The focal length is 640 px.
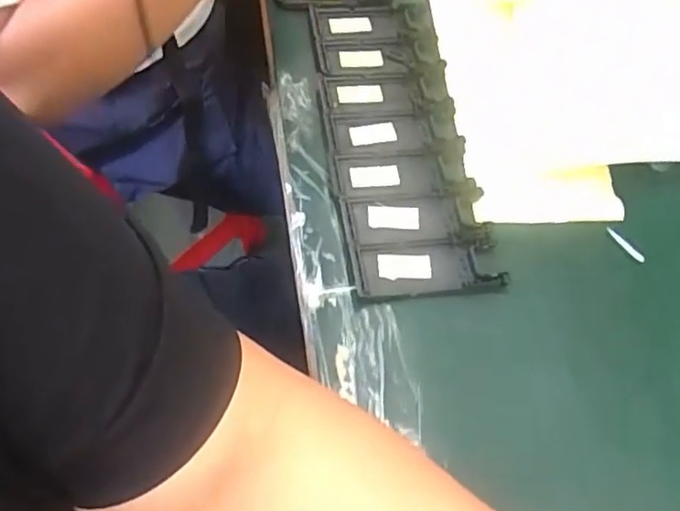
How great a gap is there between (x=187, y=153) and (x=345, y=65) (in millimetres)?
229

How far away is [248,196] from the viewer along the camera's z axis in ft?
2.353

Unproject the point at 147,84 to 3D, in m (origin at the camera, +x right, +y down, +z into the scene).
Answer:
(-0.203, -0.180, 0.648)

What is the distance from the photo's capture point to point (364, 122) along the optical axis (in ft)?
1.614

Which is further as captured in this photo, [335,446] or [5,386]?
[335,446]

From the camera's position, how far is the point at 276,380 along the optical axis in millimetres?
324

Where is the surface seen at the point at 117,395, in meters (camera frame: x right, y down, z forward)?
(-0.098, 0.061, 0.277)

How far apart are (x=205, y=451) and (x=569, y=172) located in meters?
0.322

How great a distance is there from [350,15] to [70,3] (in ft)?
0.778

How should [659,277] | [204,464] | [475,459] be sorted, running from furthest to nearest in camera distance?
[659,277], [475,459], [204,464]

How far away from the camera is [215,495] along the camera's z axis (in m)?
0.293

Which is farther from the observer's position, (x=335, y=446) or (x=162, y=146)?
(x=162, y=146)

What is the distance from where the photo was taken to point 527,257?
45.2 cm

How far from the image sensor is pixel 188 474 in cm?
29.2

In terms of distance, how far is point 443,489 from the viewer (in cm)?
31.6

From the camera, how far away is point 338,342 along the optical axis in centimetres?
41.3

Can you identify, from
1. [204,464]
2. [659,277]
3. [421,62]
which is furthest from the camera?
[421,62]

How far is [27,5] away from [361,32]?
26.7cm

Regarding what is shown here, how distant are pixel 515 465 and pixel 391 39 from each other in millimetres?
343

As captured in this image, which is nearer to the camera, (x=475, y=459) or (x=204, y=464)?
(x=204, y=464)

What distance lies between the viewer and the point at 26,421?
0.246 meters

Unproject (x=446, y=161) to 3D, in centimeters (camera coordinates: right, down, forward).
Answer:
(7.8, -7.0, 47.8)

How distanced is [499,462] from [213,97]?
0.444 meters
